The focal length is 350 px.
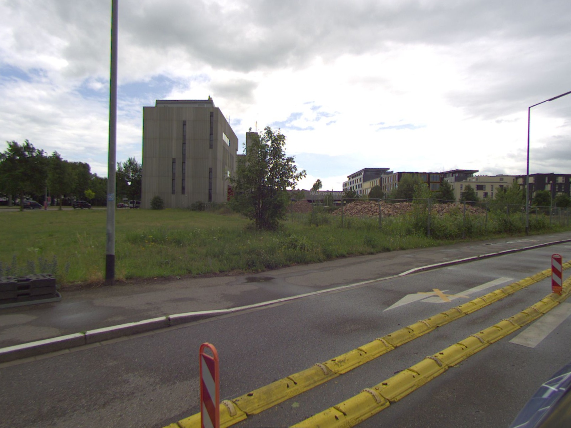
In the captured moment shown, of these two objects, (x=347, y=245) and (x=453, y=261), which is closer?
(x=453, y=261)

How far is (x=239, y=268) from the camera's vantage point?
844 centimetres

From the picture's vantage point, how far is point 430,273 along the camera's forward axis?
29.0 feet

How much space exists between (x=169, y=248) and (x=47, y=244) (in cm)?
454

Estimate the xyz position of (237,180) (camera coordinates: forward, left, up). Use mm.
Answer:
(18090, 2479, 1656)

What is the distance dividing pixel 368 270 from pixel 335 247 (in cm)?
230

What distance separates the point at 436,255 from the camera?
38.3 ft

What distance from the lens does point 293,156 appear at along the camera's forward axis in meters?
18.3

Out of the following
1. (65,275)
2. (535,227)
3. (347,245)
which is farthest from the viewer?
(535,227)

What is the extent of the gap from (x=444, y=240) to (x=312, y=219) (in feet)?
36.7

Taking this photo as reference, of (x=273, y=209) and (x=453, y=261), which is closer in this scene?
(x=453, y=261)

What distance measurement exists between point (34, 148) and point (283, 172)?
169 ft

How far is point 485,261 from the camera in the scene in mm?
11131

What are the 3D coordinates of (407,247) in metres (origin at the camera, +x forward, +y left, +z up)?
(13.41, -4.52, -1.20)

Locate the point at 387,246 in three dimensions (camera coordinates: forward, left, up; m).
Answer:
(12.76, -3.61, -1.10)

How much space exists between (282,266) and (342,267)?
1.55 metres

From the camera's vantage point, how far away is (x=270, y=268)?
346 inches

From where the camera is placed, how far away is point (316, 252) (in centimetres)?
1019

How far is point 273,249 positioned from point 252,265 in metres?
1.43

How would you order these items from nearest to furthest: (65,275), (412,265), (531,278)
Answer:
(65,275) < (531,278) < (412,265)

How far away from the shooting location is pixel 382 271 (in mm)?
8962

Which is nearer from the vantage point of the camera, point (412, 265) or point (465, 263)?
point (412, 265)

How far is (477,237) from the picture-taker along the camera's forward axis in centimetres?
1908
